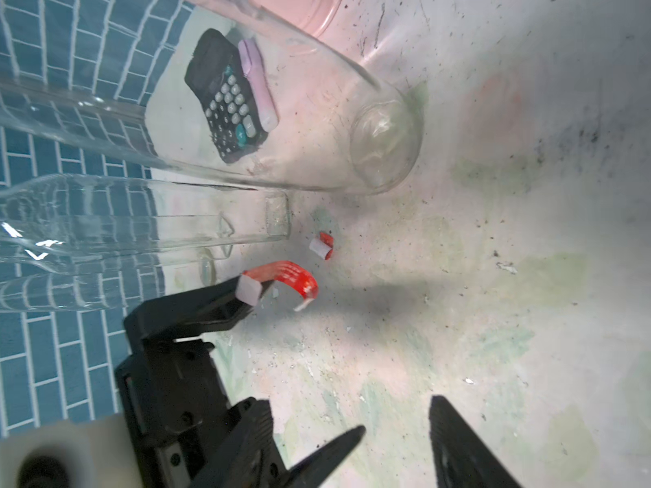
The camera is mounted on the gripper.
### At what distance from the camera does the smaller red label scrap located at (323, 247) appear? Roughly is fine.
I'd estimate 27 cm.

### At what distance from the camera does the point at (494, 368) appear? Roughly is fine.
I'd estimate 17 cm.

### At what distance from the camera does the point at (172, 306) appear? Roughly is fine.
I'd estimate 16 cm.

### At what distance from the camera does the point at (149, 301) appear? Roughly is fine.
I'd estimate 16 cm.

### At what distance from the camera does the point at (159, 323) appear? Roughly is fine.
I'd estimate 15 cm.

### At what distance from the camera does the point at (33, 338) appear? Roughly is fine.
I'd estimate 62 cm.

